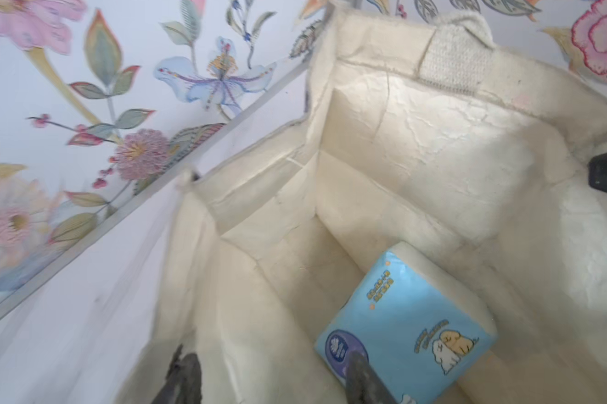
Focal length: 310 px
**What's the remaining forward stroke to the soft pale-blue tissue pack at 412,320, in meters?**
0.127 meters.

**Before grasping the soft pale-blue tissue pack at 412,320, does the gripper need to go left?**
Nope.

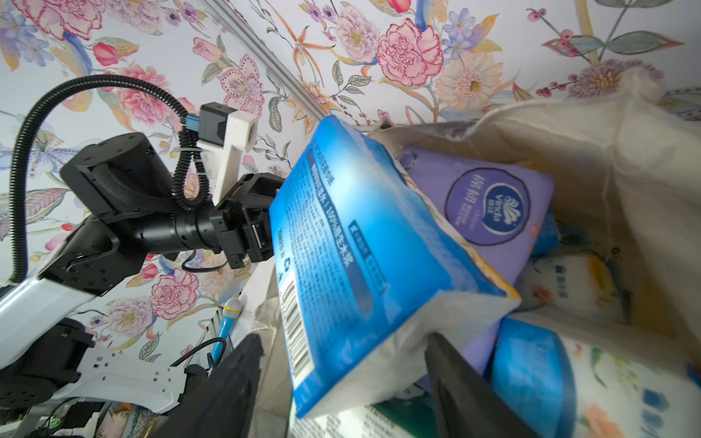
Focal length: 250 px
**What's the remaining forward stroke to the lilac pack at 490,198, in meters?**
0.066 meters.

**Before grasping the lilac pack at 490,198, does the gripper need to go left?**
Nope.

